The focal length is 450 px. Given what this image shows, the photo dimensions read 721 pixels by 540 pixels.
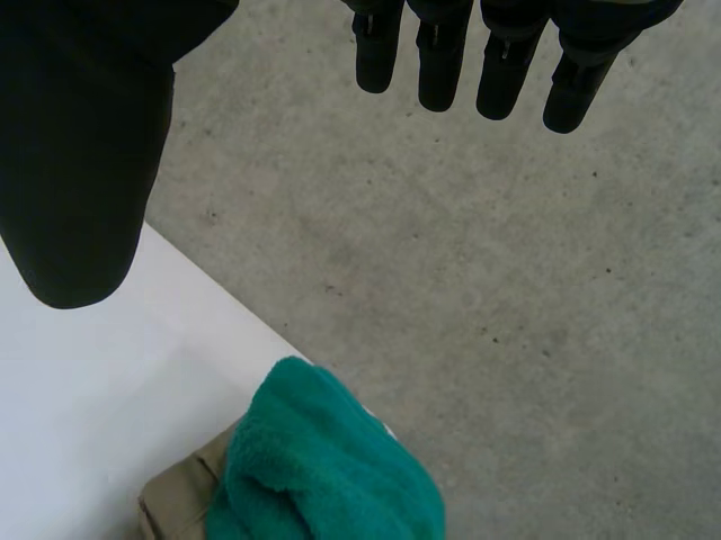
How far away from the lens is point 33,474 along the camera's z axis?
279 mm

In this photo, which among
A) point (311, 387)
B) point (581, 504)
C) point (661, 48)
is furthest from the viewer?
point (581, 504)

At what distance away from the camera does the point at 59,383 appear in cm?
34.3

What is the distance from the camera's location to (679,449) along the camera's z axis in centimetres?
63.9

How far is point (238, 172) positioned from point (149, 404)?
1.180 ft

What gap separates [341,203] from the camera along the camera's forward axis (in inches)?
24.81

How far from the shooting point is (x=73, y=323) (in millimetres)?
401

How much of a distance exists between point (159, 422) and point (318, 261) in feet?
1.071

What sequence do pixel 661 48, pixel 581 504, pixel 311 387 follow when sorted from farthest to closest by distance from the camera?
pixel 581 504
pixel 661 48
pixel 311 387

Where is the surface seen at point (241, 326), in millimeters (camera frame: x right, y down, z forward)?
(-158, 83, 612)

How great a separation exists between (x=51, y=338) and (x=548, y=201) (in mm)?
583

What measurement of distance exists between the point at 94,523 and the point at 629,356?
651 mm

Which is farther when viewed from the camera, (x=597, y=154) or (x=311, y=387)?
(x=597, y=154)

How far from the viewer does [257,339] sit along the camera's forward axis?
0.616 meters

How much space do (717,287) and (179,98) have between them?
78.5cm

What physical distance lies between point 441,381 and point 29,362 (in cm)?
50.8

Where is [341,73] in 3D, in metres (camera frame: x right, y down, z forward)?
(-0.020, -0.261, 0.597)

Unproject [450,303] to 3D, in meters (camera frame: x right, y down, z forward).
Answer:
(0.134, 0.053, 0.640)

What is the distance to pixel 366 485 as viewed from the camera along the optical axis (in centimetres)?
32.4

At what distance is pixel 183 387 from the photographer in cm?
43.4

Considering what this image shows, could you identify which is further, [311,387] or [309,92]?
[309,92]

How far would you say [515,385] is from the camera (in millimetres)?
651
